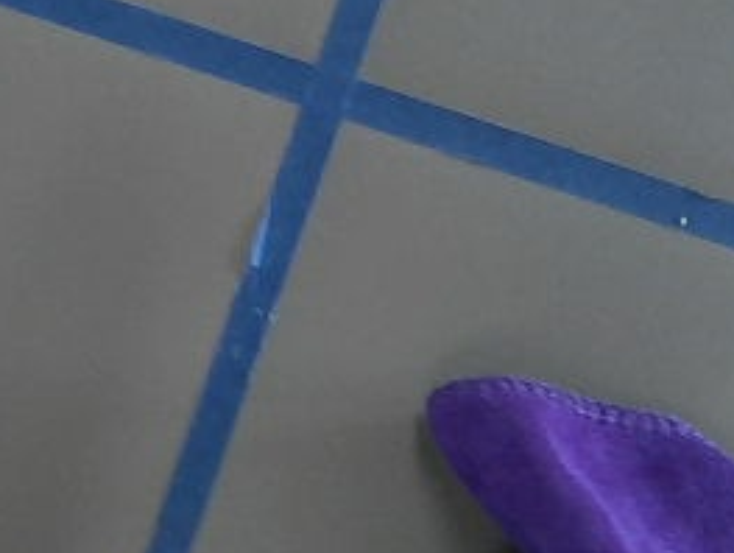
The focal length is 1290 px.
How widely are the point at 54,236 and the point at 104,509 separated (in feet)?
0.21

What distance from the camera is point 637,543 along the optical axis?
27.8 cm

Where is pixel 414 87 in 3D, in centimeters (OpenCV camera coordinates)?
(1.1, -4.4, 30.6)

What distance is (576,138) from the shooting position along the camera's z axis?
0.31m

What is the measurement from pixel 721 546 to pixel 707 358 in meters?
0.04

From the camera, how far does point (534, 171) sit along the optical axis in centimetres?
30.9

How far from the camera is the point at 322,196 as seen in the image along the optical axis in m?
0.30

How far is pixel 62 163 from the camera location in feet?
0.96

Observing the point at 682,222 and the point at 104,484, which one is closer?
the point at 104,484

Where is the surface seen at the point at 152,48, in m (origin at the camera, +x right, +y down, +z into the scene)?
(-0.050, -0.053, 0.297)

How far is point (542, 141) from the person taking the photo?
309mm

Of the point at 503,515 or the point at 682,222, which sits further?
the point at 682,222

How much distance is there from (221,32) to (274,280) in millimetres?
59

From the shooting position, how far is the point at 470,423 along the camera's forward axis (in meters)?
0.29

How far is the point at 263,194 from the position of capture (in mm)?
299

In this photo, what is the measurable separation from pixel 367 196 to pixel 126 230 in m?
0.06

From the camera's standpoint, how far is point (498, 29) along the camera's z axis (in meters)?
0.31

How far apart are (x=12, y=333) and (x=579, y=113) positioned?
0.14 m

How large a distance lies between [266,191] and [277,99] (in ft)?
0.07

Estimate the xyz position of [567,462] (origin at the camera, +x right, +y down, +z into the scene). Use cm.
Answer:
(4.2, 3.9, 28.0)
